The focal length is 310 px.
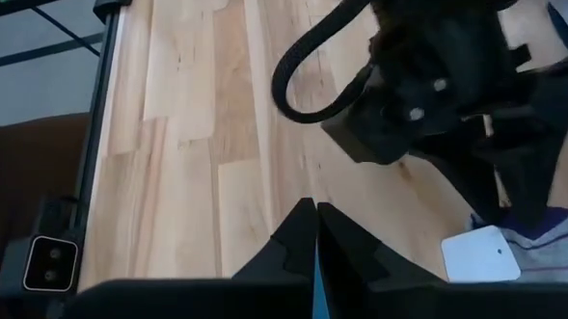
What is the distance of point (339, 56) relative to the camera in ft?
1.13

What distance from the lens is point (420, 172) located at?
0.28 m

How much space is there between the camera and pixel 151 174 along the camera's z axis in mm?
328

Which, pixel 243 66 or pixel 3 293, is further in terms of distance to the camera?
pixel 243 66

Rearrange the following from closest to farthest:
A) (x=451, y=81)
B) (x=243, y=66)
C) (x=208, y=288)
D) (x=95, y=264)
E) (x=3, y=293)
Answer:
(x=208, y=288), (x=451, y=81), (x=3, y=293), (x=95, y=264), (x=243, y=66)

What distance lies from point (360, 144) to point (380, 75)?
0.04m

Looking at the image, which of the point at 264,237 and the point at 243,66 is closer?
the point at 264,237

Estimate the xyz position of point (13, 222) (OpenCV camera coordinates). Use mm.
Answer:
(-389, 90, 448)

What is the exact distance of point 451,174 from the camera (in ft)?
0.71

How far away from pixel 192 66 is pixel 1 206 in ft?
1.23

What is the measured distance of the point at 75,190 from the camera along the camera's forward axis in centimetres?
33.6

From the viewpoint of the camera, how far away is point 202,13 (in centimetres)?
42.0

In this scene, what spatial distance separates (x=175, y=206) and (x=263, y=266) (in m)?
0.27

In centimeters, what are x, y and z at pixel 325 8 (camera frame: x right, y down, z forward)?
(5.1, -18.5, 38.1)

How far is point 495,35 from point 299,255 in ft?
0.47

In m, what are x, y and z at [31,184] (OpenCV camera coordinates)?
(-0.390, 0.039, 0.481)

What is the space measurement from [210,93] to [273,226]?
173 mm

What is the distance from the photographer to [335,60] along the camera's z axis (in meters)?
0.34

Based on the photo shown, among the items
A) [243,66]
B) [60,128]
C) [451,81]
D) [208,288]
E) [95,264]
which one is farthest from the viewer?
[60,128]

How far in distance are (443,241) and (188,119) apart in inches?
10.91

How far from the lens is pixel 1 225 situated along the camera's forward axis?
0.45 metres

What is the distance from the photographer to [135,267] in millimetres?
289
